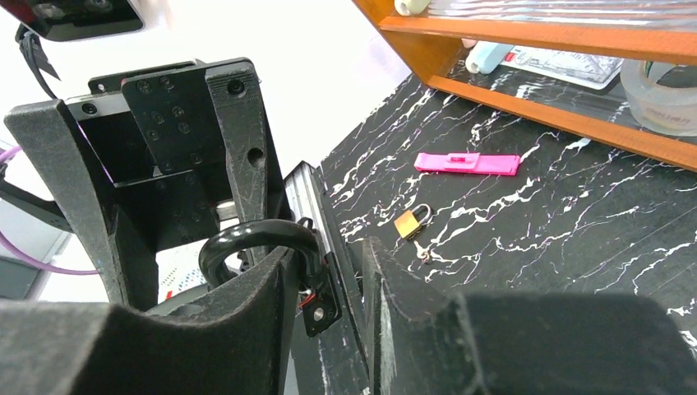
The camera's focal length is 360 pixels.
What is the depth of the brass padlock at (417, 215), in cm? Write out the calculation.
True size: about 5.8 cm
Opposite edges: (399, 232), (429, 206)
Apparent size = sqrt((429 - 399)^2 + (232 - 206)^2) = 40 px
Distance from the camera = focal length * true size / apparent size = 360 * 5.8 / 40 = 52.2 cm
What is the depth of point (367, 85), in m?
0.758
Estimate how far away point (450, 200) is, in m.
0.496
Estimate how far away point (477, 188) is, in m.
0.473
